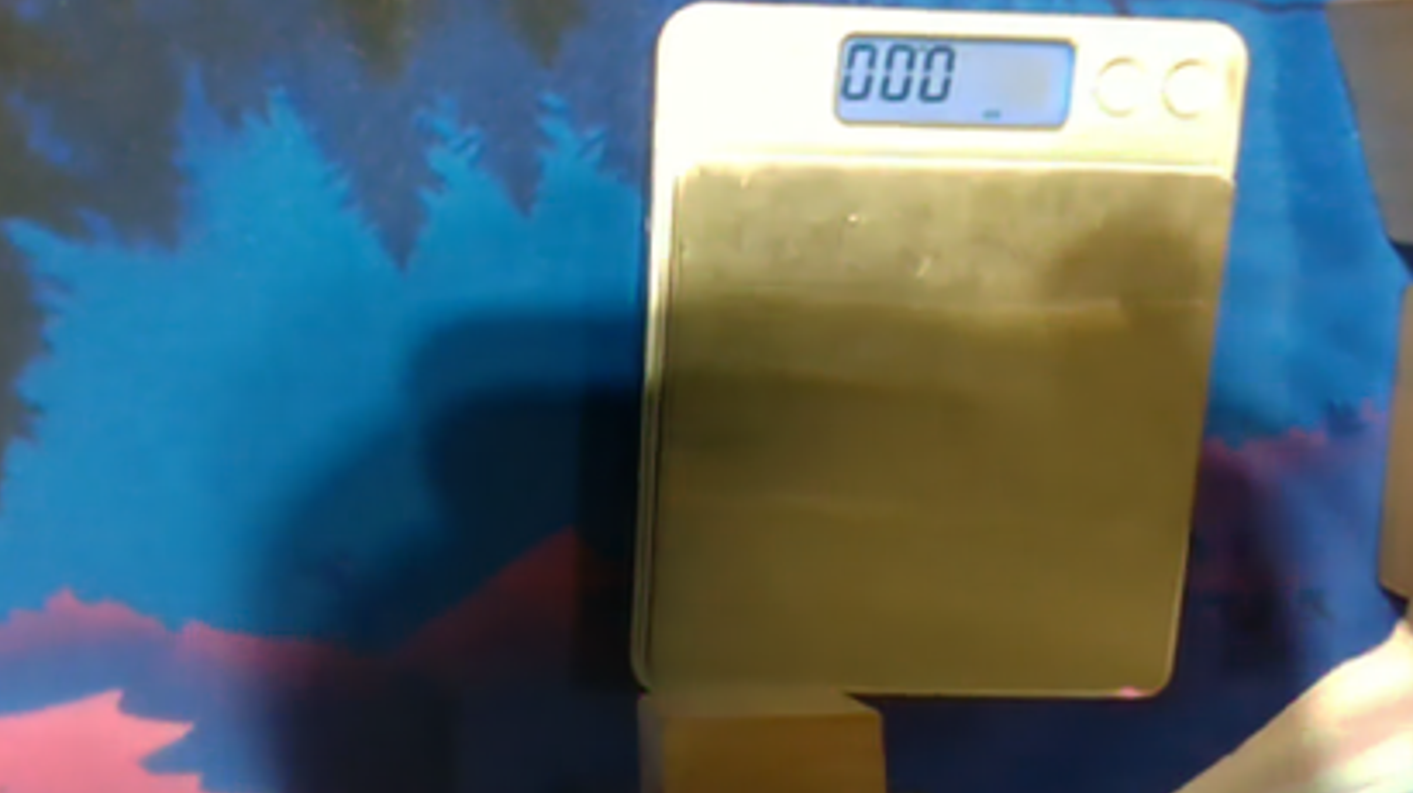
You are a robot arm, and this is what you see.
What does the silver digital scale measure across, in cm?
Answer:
10.4 cm
